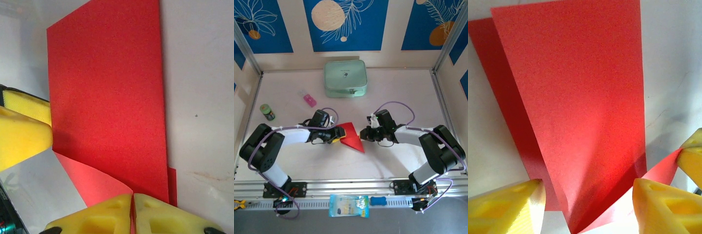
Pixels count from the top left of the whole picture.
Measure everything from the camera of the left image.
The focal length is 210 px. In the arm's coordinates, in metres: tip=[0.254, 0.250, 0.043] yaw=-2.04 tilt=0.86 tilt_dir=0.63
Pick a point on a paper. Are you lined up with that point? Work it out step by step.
Paper: at (109, 95)
Where the gripper would land if it went straight down: (175, 185)
Offset right in the picture ≈ -0.049 m
Offset up in the picture ≈ 0.049 m
Picture right, in the arm's axes = (cos(yaw), sin(yaw)) = (cos(-2.04), sin(-2.04)) = (-0.452, -0.892)
Picture up, in the arm's axes = (-sin(yaw), cos(yaw)) = (0.892, -0.452)
Move = offset right × picture right + offset up × picture up = -0.049 × (-0.452, -0.892) + 0.049 × (0.892, -0.452) = (0.066, 0.022) m
Goal = tip + move = (0.254, 0.250) + (0.066, 0.022) = (0.320, 0.272) m
Distance to move = √(0.066² + 0.022²) = 0.070 m
Lined up (within 0.02 m)? 0.070 ≥ 0.02, so no
